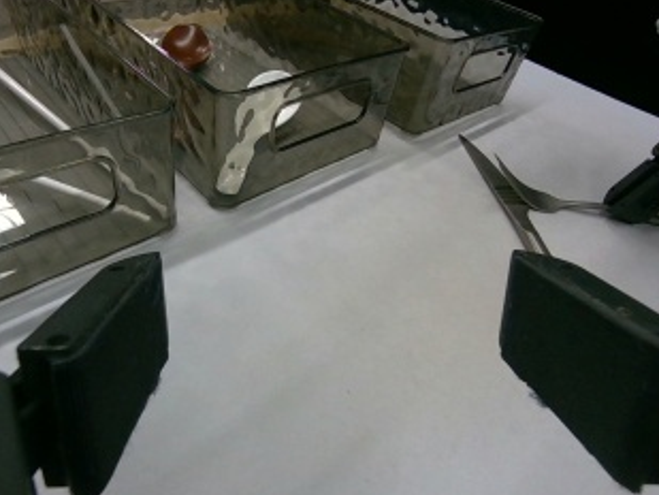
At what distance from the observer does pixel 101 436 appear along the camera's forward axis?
0.065 meters

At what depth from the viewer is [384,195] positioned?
1.038ft

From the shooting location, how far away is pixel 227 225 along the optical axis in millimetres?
266

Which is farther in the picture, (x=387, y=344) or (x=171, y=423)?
(x=387, y=344)

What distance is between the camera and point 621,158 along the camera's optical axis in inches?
16.34

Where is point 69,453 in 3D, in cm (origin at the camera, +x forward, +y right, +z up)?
(6.2, -3.6, -2.9)

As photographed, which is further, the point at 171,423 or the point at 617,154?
the point at 617,154

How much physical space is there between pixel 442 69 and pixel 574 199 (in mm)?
138

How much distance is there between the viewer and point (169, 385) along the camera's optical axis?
7.52 inches

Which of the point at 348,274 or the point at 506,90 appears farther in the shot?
the point at 506,90

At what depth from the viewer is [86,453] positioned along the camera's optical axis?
6.3 cm

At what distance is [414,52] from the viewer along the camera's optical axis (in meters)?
0.337

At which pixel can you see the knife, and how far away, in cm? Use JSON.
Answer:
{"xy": [497, 190], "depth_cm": 34.0}

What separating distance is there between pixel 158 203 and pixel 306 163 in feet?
0.345

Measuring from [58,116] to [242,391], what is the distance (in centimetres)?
24.1

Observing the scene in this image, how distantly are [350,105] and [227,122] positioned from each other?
115mm

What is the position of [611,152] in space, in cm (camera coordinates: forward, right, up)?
(42.0, 24.6, 8.3)

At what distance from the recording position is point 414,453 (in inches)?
7.57
